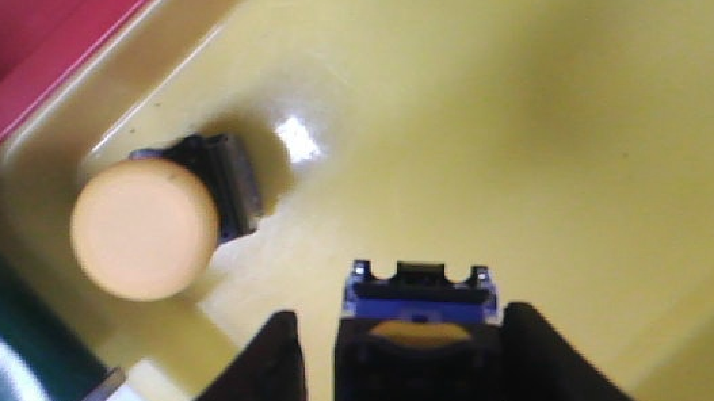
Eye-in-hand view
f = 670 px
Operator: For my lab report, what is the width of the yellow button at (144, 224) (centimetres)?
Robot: 3.9 cm.
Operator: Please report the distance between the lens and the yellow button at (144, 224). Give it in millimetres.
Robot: 181 mm.
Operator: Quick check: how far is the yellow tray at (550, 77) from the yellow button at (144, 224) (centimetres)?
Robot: 15.5 cm.
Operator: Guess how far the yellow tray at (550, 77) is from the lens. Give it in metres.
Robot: 0.255 m.
